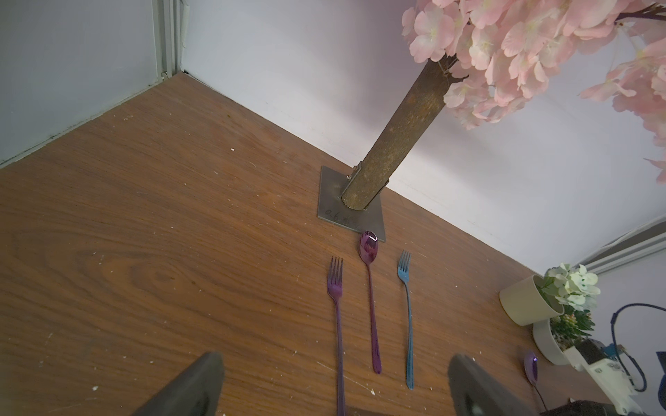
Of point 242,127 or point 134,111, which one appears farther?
point 242,127

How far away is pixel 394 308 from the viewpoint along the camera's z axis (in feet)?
1.31

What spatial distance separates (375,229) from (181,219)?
1.112 feet

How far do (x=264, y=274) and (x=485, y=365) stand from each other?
1.388ft

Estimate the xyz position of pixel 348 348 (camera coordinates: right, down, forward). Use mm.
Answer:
(21, 157, 321)

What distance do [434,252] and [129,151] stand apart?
23.78 inches

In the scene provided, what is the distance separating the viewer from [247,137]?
48.7cm

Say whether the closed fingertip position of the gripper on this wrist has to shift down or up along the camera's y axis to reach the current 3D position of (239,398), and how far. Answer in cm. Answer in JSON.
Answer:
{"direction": "down", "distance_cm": 11.1}

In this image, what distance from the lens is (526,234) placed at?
0.69 metres

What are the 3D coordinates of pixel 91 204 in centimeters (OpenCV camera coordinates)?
(-28.8, -2.5, 27.7)

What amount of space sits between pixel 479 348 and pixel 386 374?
0.24 m

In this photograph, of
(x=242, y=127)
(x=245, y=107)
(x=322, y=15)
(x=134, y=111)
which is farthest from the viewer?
(x=245, y=107)

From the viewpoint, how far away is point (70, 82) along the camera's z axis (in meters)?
0.32

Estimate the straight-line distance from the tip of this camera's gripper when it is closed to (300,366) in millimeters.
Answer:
216

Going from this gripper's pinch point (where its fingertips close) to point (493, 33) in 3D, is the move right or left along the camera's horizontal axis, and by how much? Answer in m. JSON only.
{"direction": "right", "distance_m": 0.141}

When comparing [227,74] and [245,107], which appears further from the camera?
[245,107]

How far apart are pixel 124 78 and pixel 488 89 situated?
1.792 feet

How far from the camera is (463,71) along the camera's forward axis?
0.24m

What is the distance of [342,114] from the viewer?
1.726 ft

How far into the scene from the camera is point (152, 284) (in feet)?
0.85

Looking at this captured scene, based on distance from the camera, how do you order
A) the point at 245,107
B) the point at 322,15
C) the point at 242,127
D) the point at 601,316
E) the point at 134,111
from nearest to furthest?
the point at 134,111
the point at 322,15
the point at 242,127
the point at 245,107
the point at 601,316

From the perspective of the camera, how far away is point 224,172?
0.40 m

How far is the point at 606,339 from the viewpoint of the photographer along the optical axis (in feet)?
2.11

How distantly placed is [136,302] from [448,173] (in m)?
0.64

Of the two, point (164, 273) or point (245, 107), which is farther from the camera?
point (245, 107)

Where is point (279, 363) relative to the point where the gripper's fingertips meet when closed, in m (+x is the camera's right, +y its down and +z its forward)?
(-0.063, 0.097, 0.176)

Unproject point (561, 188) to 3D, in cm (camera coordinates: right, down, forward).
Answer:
(57.5, -9.0, 59.0)
